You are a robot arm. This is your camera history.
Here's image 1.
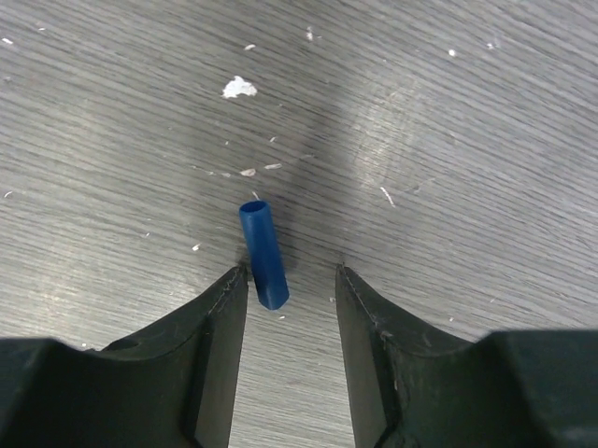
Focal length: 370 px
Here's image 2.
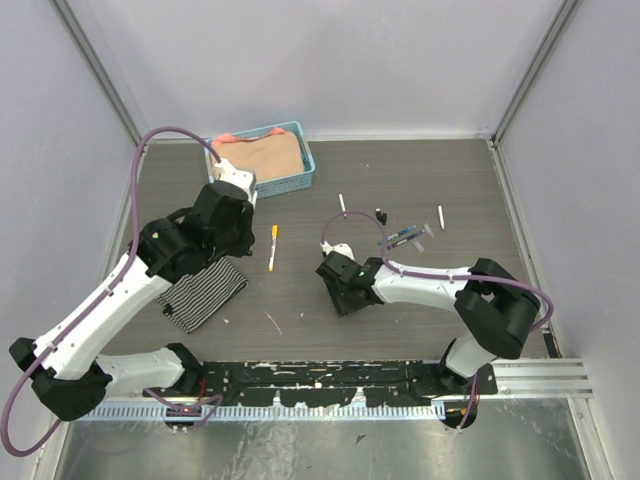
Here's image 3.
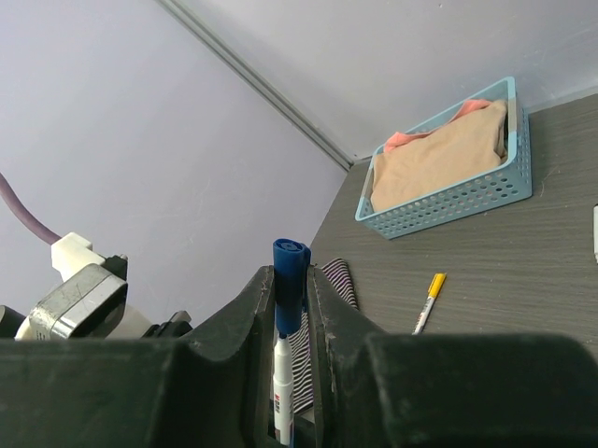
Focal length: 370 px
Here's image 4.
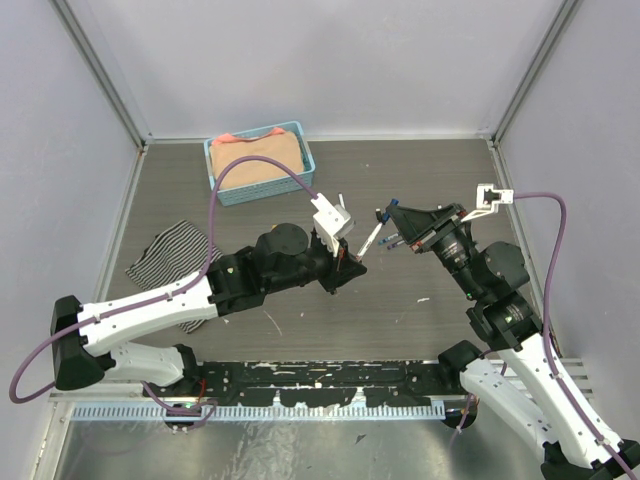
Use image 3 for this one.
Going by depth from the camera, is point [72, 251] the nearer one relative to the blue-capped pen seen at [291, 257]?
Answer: no
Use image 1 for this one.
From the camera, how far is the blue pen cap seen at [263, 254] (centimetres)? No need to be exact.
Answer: about 14 centimetres
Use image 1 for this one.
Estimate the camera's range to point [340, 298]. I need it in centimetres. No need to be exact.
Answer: about 13 centimetres
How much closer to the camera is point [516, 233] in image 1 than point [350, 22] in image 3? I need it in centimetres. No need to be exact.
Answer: 54 centimetres
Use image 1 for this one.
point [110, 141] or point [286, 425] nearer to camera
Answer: point [110, 141]
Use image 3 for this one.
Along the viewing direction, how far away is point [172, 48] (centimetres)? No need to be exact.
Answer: about 86 centimetres
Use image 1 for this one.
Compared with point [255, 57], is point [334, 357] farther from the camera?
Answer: yes
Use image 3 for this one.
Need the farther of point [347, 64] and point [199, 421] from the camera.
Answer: point [347, 64]
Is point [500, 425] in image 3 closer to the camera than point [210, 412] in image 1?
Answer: yes
